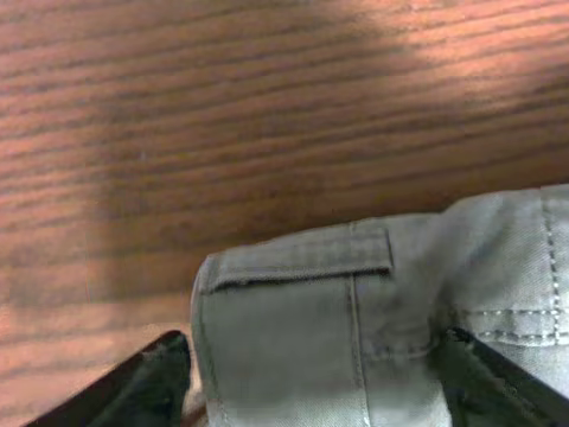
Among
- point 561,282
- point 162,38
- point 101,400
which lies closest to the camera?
point 101,400

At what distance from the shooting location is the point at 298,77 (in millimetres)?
114

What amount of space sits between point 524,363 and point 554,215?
3.8 cm

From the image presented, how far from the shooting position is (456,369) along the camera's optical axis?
0.083m

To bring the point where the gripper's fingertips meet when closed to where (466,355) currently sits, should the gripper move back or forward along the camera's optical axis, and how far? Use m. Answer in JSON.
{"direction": "back", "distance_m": 0.017}

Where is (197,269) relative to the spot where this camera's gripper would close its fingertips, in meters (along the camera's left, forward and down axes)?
(0.033, 0.023, -0.017)

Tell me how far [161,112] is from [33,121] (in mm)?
35

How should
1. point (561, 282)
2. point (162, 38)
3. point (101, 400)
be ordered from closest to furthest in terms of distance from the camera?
point (101, 400), point (561, 282), point (162, 38)

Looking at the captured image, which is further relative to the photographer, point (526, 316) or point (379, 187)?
point (379, 187)

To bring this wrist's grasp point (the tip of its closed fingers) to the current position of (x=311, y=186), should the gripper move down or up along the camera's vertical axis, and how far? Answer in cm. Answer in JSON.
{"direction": "up", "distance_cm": 4.2}

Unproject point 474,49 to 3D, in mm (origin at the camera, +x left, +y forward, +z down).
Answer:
(-59, 115, -51)

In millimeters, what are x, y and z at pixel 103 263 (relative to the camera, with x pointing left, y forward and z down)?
(53, 117, 15)

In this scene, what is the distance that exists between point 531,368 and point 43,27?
0.159 meters

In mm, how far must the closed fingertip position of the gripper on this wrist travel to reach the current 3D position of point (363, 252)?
27

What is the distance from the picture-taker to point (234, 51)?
113 mm

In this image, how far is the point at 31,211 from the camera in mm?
115

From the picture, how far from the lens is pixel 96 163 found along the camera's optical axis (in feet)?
0.376

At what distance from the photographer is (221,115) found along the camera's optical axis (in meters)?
0.115

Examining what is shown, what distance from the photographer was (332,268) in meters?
0.094

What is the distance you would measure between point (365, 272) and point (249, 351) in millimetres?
34

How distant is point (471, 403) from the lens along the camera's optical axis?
7.7 centimetres

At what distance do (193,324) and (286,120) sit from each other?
6.2 cm

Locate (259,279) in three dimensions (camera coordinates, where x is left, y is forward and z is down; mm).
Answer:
(6, 94, 16)

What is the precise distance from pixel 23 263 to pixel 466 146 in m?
0.137

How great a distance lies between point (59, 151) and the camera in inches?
4.50

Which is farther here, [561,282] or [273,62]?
[273,62]

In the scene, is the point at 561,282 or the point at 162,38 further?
the point at 162,38
